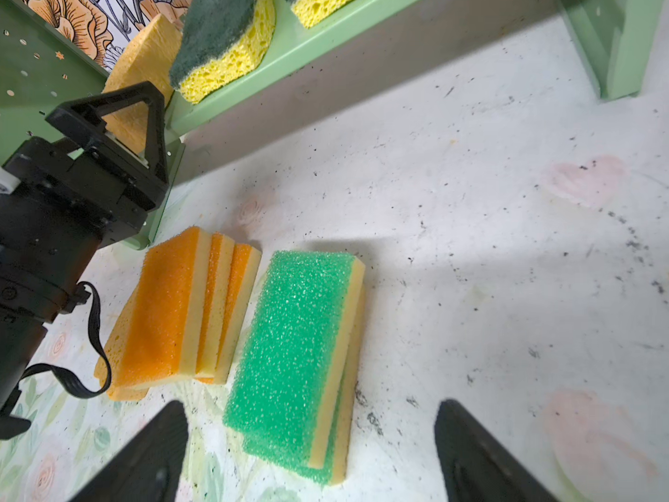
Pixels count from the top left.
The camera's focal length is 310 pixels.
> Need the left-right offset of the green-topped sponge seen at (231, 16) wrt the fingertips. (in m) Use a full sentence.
Laterally, the green-topped sponge seen at (231, 16) lies away from the gripper tips by 0.043 meters left.
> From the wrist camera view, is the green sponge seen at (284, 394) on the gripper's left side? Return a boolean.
True
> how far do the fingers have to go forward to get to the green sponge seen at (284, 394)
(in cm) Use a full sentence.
The forward offset of the green sponge seen at (284, 394) from the gripper's fingertips along the approach axis is 6.6 centimeters.
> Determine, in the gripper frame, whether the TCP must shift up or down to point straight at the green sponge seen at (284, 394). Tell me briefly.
Go down.
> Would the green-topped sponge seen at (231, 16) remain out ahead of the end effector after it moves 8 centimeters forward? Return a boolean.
True
